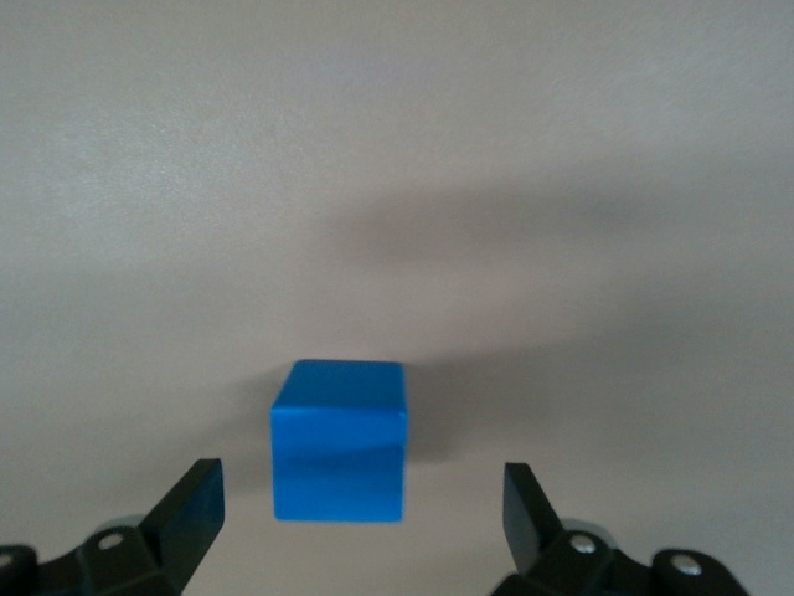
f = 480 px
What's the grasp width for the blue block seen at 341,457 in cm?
Approximately 5.0 centimeters

